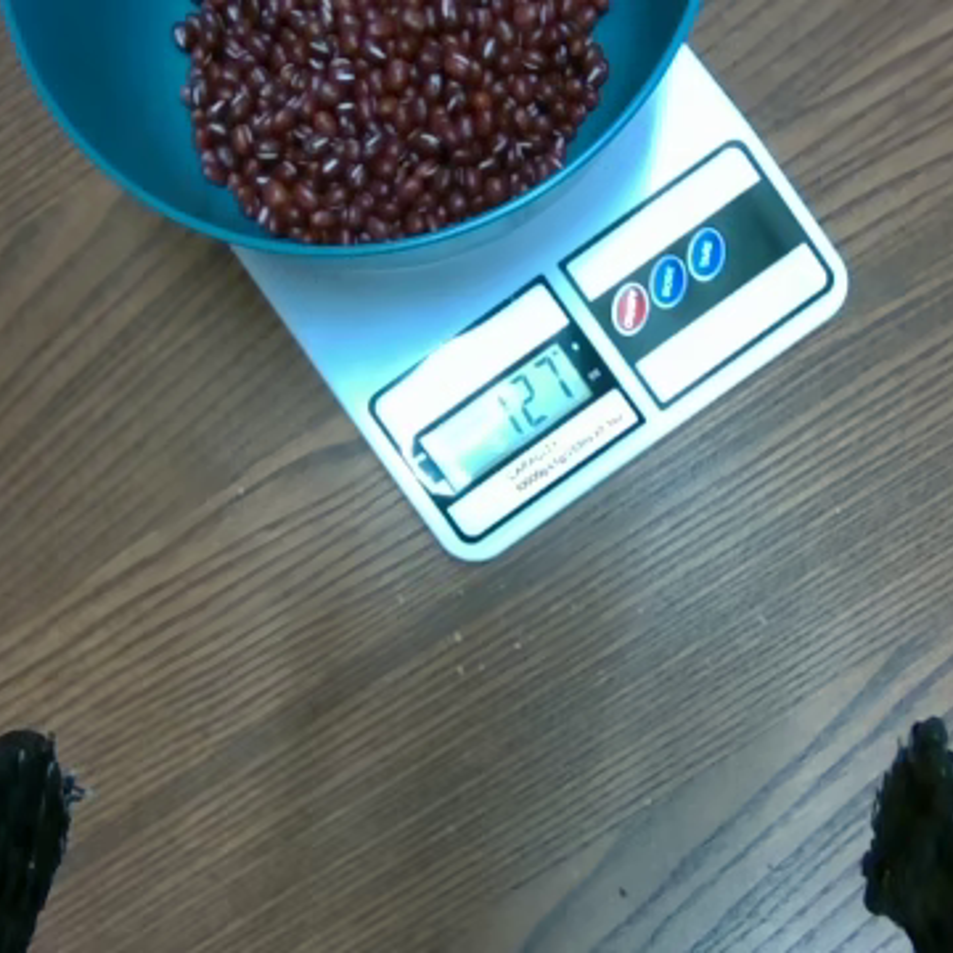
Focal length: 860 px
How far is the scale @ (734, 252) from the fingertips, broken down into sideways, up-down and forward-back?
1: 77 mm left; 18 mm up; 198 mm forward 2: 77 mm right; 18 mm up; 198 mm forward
2
